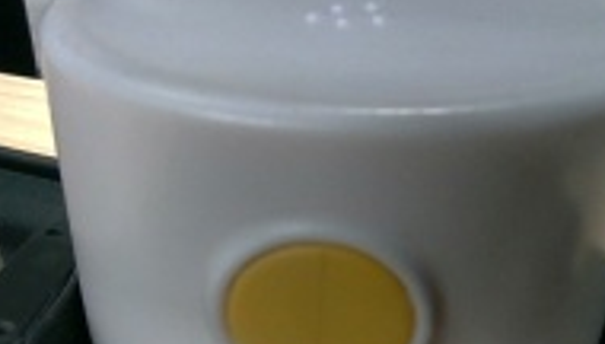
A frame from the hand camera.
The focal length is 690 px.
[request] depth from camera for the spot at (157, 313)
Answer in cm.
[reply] It's 5.2 centimeters away.
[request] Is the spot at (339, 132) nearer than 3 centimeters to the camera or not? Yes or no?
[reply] No
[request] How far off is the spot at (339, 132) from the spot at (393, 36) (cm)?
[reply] Looks like 1.4 centimeters.
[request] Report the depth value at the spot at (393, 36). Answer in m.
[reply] 0.052 meters or so.
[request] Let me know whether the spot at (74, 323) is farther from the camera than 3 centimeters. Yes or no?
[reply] Yes
